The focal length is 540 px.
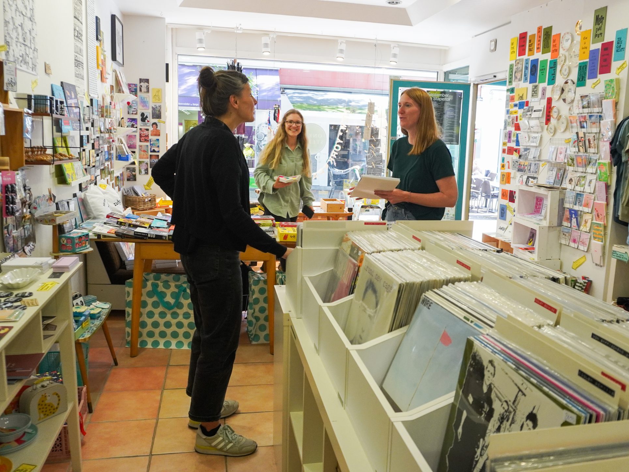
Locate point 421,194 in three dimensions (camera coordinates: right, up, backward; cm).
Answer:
(58, 23, -289)

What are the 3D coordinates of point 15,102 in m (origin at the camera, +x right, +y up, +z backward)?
(-1.51, 0.68, -2.83)

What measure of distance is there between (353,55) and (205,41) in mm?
2011

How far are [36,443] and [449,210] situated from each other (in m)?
5.58

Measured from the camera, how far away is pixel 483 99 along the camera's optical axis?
24.1 ft

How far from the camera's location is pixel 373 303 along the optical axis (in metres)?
1.52

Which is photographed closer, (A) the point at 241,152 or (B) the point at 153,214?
(A) the point at 241,152

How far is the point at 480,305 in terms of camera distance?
3.98ft

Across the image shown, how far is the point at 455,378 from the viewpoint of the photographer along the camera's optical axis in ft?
3.76

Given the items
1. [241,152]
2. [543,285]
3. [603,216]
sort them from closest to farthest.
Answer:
[543,285], [241,152], [603,216]

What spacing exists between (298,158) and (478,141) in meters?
4.16

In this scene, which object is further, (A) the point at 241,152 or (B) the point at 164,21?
(B) the point at 164,21

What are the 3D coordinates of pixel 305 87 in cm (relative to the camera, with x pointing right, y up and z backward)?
(-13, 217, -791)

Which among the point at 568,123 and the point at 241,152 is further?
the point at 568,123

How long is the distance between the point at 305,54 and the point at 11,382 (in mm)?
6284

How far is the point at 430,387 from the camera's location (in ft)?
3.88

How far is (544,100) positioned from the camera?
5.24 meters

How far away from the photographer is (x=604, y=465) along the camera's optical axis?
26.2 inches

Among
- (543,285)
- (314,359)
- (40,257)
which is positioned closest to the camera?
(543,285)

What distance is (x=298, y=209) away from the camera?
446 centimetres

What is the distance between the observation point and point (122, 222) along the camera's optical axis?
12.2 feet

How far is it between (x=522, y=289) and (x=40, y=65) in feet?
10.3

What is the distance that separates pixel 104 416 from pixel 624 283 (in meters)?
3.94
